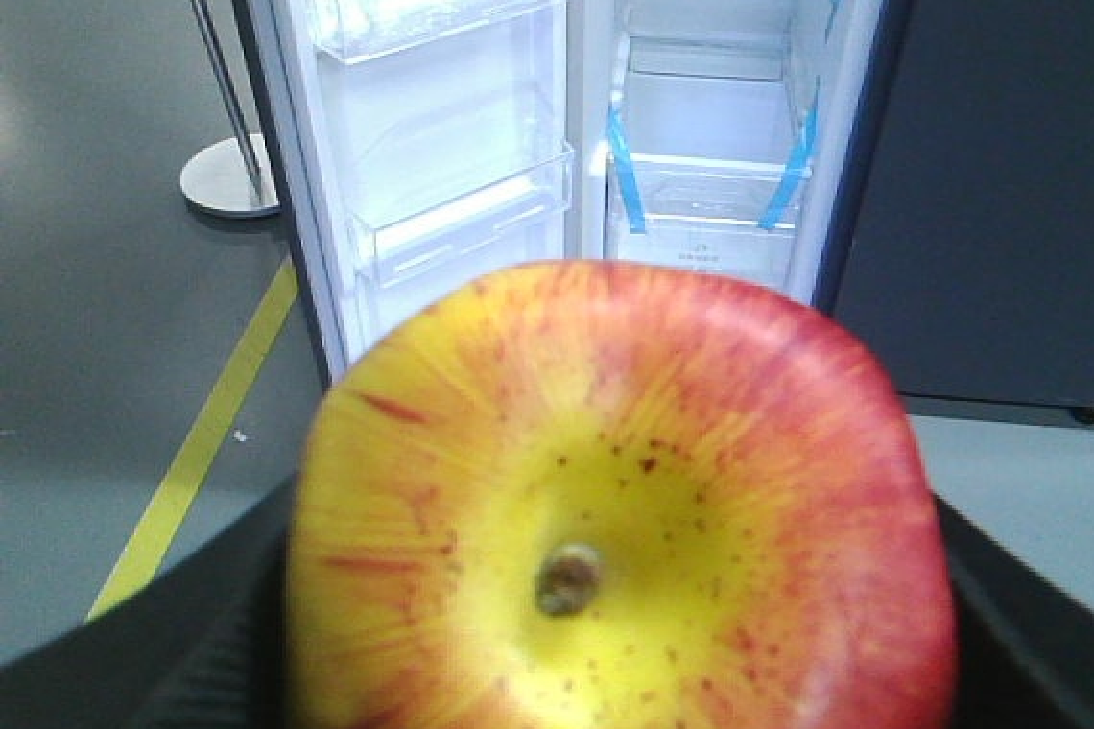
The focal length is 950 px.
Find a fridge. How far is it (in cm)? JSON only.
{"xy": [519, 60], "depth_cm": 110.0}
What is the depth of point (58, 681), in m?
0.077
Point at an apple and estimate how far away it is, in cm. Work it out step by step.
Location: (617, 526)
Edges: (292, 520), (935, 520)
Apparent span = 935 - 292 = 643 px
True span ≈ 6.0 cm
Distance from the camera = focal length × true span / apparent span = 950 × 6.0 / 643 = 8.9 cm
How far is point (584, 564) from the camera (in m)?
0.088
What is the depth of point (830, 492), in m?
0.087
